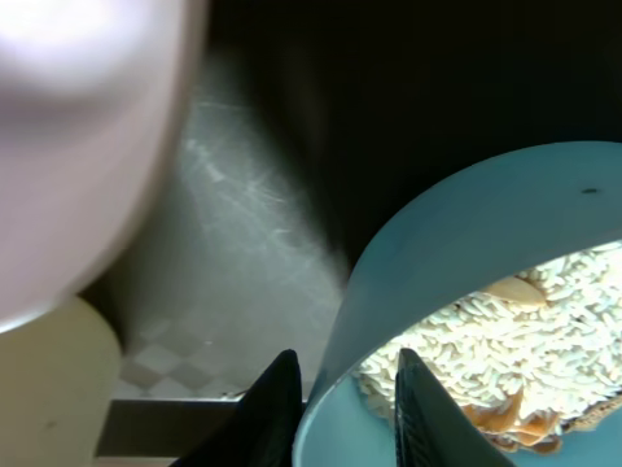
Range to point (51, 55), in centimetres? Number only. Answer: 8.3
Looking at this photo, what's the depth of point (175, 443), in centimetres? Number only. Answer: 14.7
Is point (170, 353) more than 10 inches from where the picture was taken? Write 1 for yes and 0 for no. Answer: 0
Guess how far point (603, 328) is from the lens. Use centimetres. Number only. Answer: 9.3
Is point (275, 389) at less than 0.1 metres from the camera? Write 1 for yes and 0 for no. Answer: 1
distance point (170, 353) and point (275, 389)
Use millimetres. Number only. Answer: 75
